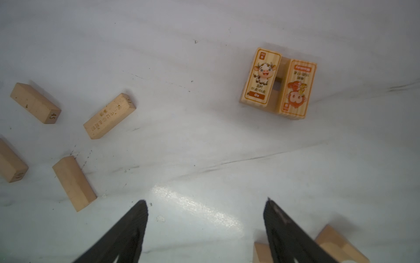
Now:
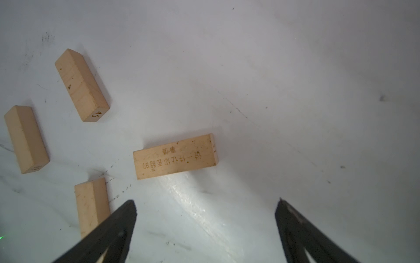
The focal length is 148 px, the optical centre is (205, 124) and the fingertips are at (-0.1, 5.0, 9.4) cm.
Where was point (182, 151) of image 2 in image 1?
[110, 109]
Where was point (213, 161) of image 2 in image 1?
[128, 106]
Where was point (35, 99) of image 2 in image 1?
[2, 131]
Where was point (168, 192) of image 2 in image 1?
[115, 140]
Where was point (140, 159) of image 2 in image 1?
[88, 126]
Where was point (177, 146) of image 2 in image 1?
[107, 108]
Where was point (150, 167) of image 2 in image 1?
[96, 128]
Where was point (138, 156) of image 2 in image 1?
[87, 125]
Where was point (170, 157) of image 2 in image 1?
[105, 116]
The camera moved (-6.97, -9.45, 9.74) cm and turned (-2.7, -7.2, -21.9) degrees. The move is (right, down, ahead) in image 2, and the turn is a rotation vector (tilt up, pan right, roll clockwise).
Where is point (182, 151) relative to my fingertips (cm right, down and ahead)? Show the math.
Same point in image 1: (110, 109)
Lens distortion: small
Corrected for the turn = (110, 109) rotated by (2.7, 7.2, 21.9) degrees = (146, 74)
Shift in y = 74 - 151 = -77 px
Pixels from centre = 74 - 124 = -50 px
Depth = (focal length * move down - pixels from centre * move ahead) / shift = (148 * (-9.45) - (-50) * 9.74) / (-77) = (-1398.6 - (-487)) / (-77) = -911.6 / (-77) = 11.8 cm
Right of the camera ~ -1.9 cm
Down from the camera ~ 2.0 cm
Offset = (right, down, depth) - fingertips = (-1.9, 2.0, 11.8) - (-0.1, 5.0, 9.4) = (-1.8, -3.0, 2.4) cm
Would the fingertips close on that exact spot? no
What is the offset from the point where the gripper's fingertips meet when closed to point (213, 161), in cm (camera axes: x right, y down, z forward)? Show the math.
Same point in image 1: (128, 106)
Lens distortion: small
Corrected for the turn = (128, 106) rotated by (2.7, 7.2, 21.9) degrees = (162, 77)
Shift in y = 77 - 161 = -84 px
Pixels from centre = 77 - 124 = -47 px
Depth = (focal length * move down - pixels from centre * move ahead) / shift = (148 * (-9.45) - (-47) * 9.74) / (-84) = (-1398.6 - (-457.78)) / (-84) = -940.82 / (-84) = 11.2 cm
Right of the camera ~ 0.6 cm
Down from the camera ~ 2.6 cm
Offset = (right, down, depth) - fingertips = (0.6, 2.6, 11.2) - (-0.1, 5.0, 9.4) = (0.7, -2.4, 1.8) cm
Would the fingertips close on that exact spot? no
